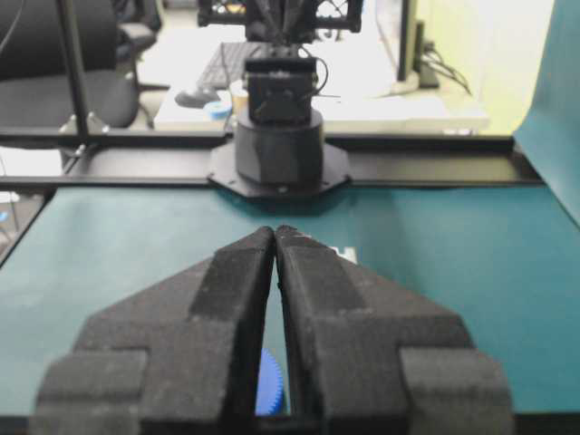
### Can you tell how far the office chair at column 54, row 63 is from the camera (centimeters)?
roughly 192.9 centimeters

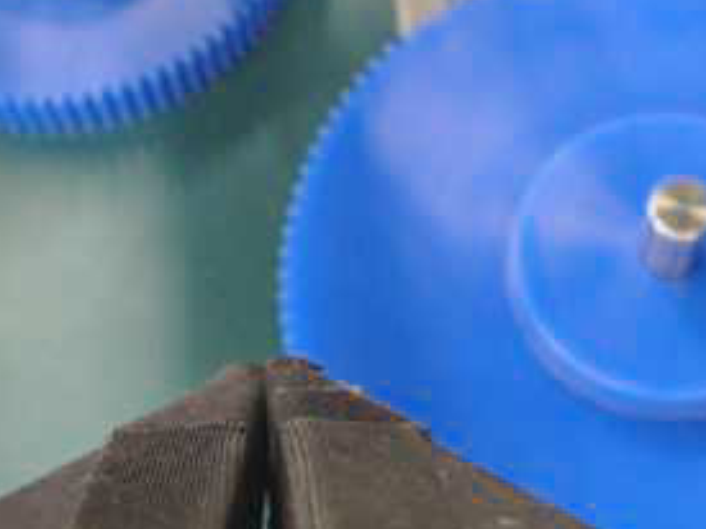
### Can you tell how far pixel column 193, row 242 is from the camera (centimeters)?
roughly 38.7 centimeters

